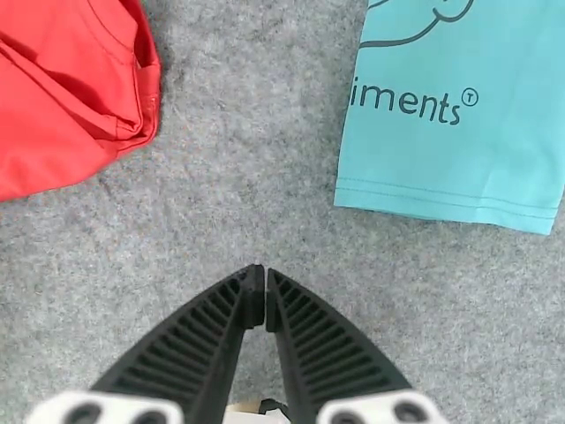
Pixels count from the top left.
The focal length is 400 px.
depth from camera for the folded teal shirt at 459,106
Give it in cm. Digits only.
25
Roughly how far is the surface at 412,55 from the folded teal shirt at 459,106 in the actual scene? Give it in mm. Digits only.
43
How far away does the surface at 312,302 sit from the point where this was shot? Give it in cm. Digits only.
11
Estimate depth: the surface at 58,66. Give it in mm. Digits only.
243
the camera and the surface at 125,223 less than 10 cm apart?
Nope.
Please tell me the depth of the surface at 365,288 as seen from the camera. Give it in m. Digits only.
0.27
